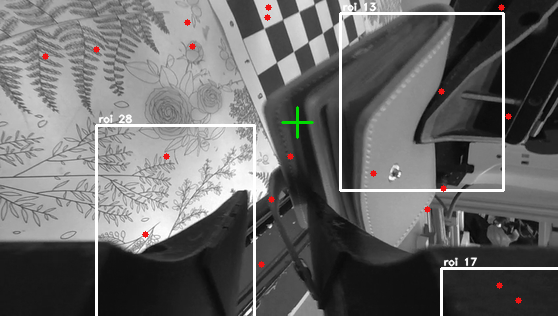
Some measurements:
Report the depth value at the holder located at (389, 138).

~10.7 centimetres.

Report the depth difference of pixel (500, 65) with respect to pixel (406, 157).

~2.7 centimetres.

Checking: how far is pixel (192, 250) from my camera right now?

~7.1 centimetres.

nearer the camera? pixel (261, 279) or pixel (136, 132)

Pixel (136, 132).

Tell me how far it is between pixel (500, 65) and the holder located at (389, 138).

~10.6 centimetres.

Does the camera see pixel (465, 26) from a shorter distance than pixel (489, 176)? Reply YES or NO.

YES.

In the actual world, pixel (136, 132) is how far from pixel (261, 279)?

~20.1 centimetres.

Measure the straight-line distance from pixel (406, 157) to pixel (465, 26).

~8.2 centimetres.

